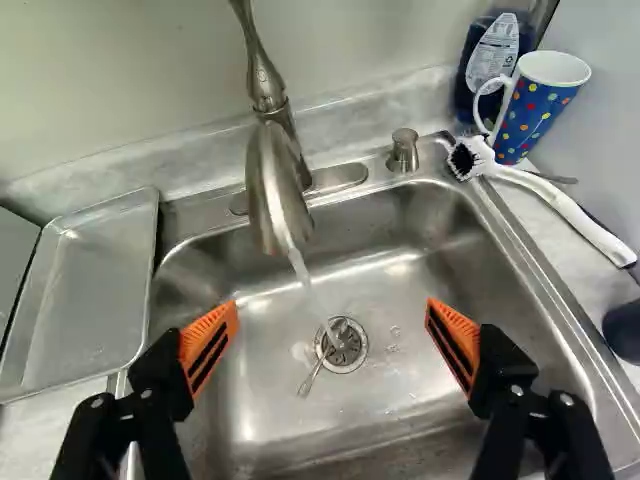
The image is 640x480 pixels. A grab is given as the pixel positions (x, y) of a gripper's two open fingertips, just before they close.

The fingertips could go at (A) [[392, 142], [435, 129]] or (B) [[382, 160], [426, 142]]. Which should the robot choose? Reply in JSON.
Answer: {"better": "B", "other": "finger_hits_object"}

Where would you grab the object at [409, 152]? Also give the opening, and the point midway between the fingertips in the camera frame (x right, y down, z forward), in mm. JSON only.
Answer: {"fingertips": [[385, 150], [422, 152]], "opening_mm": 63, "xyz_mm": [130, -171, 418]}

